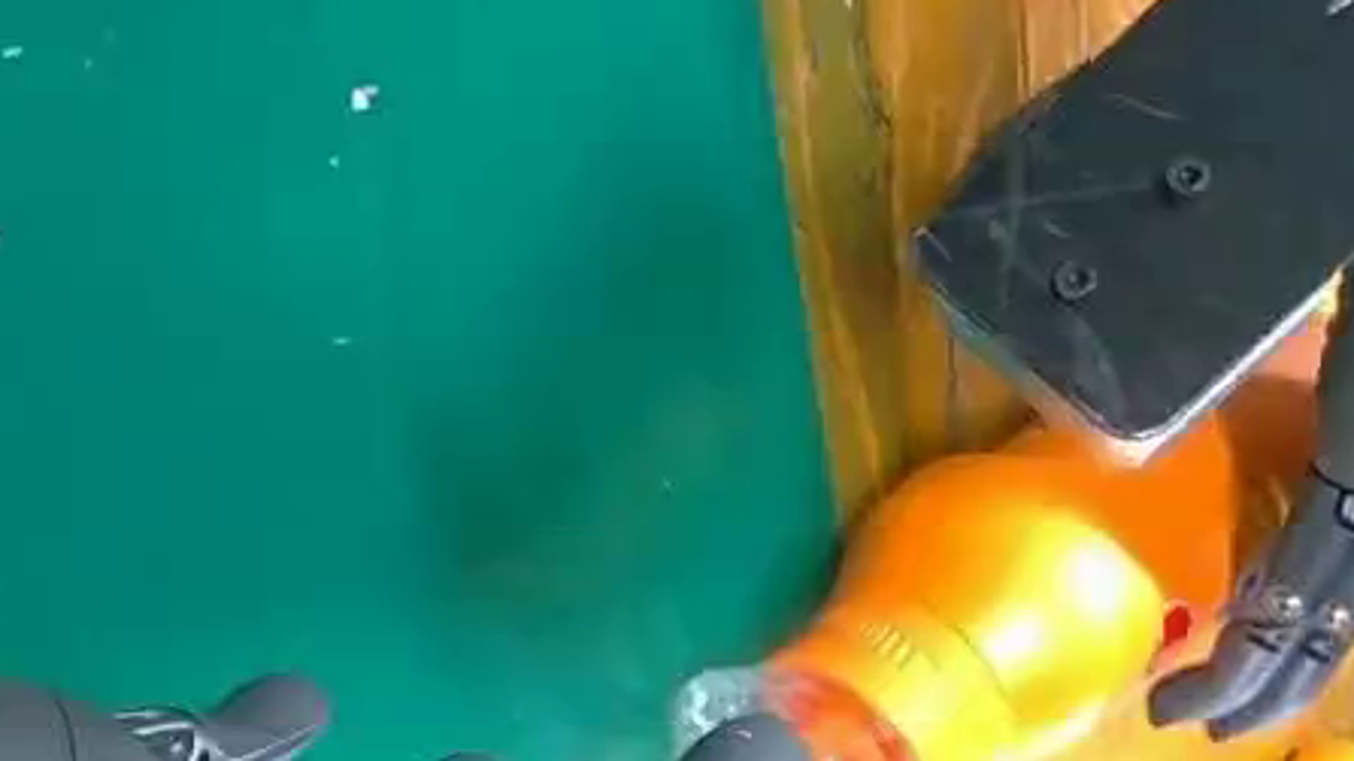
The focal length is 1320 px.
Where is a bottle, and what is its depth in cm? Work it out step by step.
Pixel: (1043, 562)
Edge pixels: (916, 474), (1105, 703)
Apparent size = √((1105 - 916)² + (703 - 474)²) = 297 px
Actual size ≈ 6.8 cm
Depth = focal length × actual size / apparent size = 1320 × 6.8 / 297 = 30.2 cm
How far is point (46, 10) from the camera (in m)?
0.190
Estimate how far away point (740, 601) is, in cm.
33.1
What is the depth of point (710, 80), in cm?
27.4
